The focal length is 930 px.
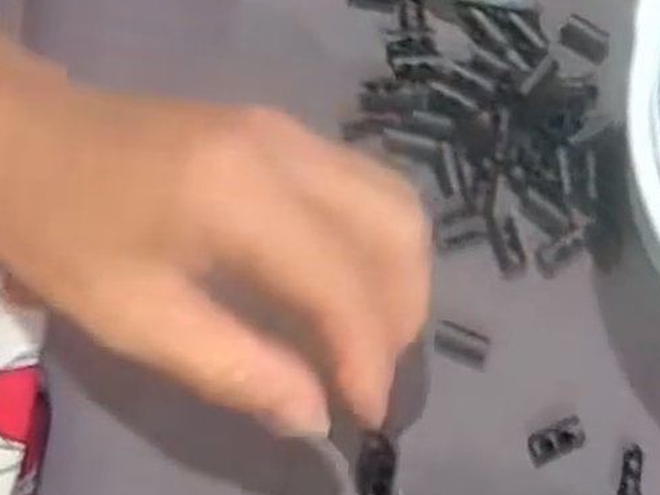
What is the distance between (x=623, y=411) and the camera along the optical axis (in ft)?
1.00

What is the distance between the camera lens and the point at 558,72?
322 mm

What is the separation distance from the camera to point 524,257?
31.5 cm

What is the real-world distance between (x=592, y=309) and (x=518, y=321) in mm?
26

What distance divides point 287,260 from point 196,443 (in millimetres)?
112

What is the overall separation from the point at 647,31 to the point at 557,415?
13.2 cm

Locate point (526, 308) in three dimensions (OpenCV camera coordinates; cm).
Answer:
(6.7, 2.1, 31.3)

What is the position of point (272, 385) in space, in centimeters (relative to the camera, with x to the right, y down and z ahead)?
(-1.4, 3.5, 25.0)

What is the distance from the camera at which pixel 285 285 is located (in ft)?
0.78

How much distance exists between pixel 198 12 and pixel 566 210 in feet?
0.53

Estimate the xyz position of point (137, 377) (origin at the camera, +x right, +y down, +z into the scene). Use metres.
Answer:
(-0.061, 0.042, 0.327)

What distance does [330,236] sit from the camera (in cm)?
24.0

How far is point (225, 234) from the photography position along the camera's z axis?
0.23 meters

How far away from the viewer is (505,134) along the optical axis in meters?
0.31

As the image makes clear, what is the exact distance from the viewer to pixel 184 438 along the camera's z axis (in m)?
0.33

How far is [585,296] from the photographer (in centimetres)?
31.0

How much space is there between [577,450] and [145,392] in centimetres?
14.4
